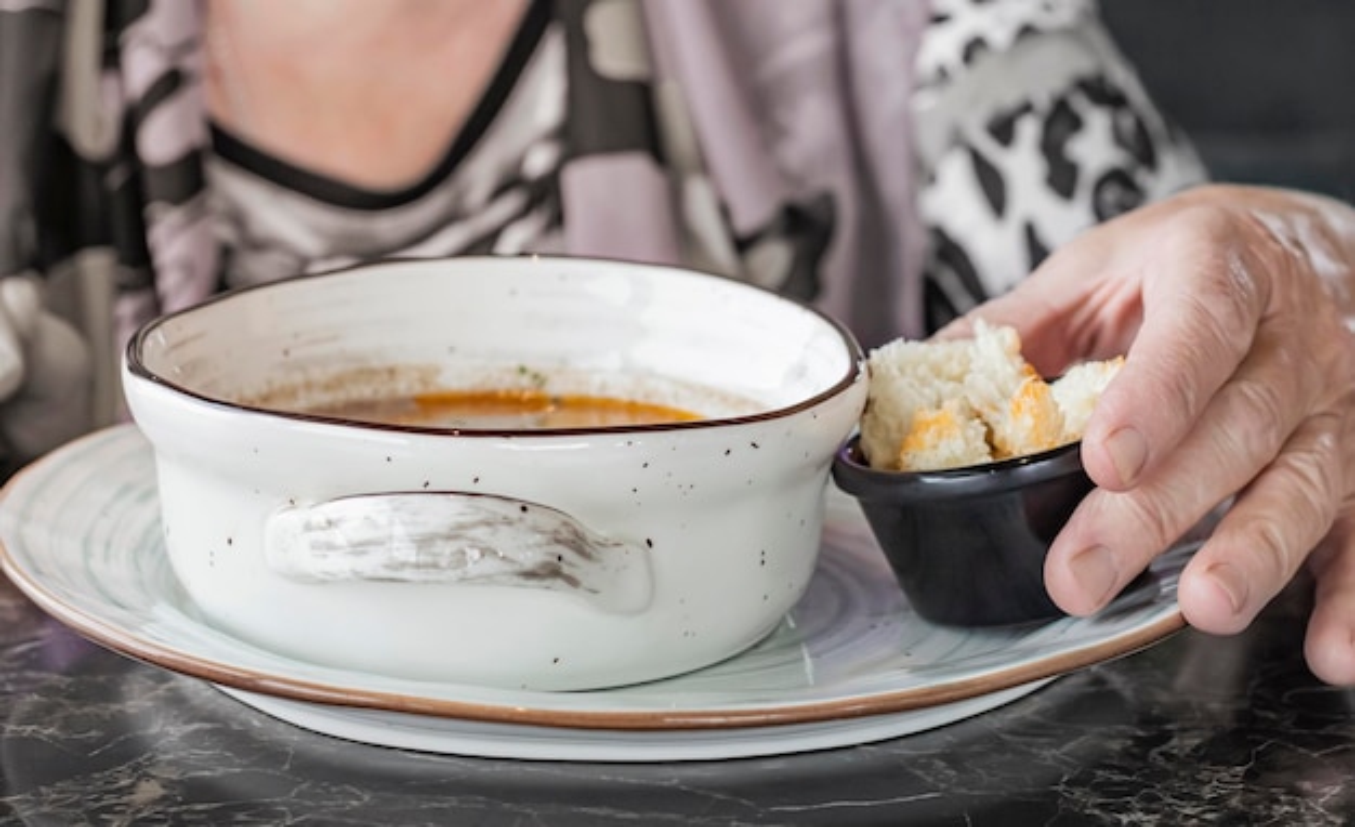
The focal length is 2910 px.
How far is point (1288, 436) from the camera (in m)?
0.616
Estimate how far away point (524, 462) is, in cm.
50.6
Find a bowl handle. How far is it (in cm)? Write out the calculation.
Position in the image: (455, 544)
Edge pixels: (265, 527), (646, 566)
Apparent size = √((646 − 265)² + (566 − 527)²) = 383 px
Physical size ≈ 6.6 cm
Distance from the camera = focal length × physical size / apparent size = 2910 × 6.6 / 383 = 50.1 cm
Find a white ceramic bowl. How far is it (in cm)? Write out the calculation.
Position in the image: (494, 499)
Edge pixels: (156, 466), (825, 473)
Apparent size = √((825 − 156)² + (473 − 466)²) = 669 px
Physical size ≈ 12.2 cm
Distance from the camera = focal length × physical size / apparent size = 2910 × 12.2 / 669 = 53.1 cm
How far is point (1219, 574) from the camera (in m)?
0.562
